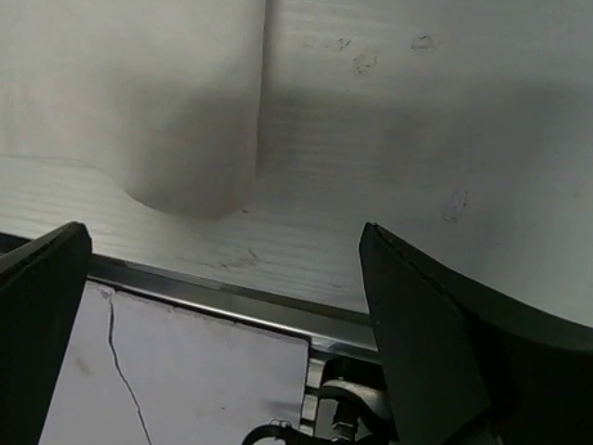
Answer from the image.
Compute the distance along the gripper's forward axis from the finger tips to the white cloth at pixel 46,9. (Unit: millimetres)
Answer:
Roughly 50 millimetres.
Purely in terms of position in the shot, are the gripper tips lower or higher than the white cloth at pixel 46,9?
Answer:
Lower.
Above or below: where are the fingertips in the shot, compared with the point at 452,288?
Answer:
Above.
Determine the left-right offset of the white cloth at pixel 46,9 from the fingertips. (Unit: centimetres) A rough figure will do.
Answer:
Left by 5 centimetres.
